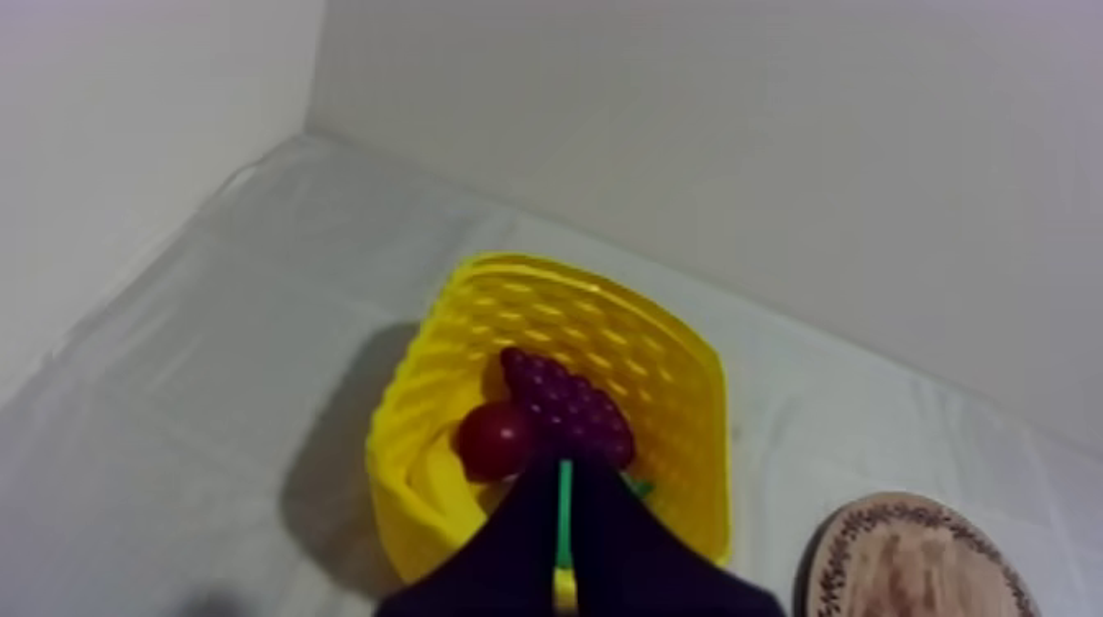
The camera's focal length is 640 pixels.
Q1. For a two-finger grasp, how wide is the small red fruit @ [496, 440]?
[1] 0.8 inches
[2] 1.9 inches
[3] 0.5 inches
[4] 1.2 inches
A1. [2] 1.9 inches

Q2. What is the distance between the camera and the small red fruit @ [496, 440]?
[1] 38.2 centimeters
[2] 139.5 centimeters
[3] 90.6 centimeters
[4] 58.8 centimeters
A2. [1] 38.2 centimeters

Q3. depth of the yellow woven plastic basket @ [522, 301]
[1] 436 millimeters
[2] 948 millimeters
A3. [1] 436 millimeters

